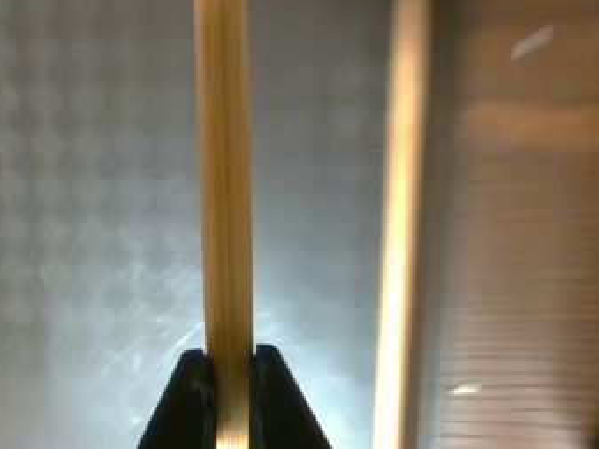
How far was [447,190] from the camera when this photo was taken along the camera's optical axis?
0.211m

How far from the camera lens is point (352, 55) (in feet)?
0.650

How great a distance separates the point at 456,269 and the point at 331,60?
8.8cm

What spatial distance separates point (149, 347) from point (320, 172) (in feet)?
0.327

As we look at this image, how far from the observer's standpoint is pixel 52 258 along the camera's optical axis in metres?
0.225

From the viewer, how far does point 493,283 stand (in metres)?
0.219

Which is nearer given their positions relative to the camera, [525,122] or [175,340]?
[525,122]

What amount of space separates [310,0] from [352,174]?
0.062 meters

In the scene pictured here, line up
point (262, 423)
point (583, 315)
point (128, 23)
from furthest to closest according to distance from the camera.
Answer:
point (583, 315)
point (128, 23)
point (262, 423)

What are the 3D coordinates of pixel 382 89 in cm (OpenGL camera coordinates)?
(2.8, 4.7, -20.0)

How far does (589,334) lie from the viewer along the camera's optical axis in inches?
8.71

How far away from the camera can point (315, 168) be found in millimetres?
209

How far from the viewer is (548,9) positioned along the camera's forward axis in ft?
0.635

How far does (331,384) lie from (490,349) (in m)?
0.061

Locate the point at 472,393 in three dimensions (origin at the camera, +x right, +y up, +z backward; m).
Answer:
(0.065, -0.063, -0.230)

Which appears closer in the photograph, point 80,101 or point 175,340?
point 80,101

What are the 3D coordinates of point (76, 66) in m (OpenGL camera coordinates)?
(-0.084, 0.059, -0.204)

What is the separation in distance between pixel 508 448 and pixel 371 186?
0.115 m

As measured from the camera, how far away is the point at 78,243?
222mm

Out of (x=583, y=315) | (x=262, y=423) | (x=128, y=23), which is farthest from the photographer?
(x=583, y=315)

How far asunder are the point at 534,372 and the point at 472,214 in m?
0.064

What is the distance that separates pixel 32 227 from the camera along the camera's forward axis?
222 mm
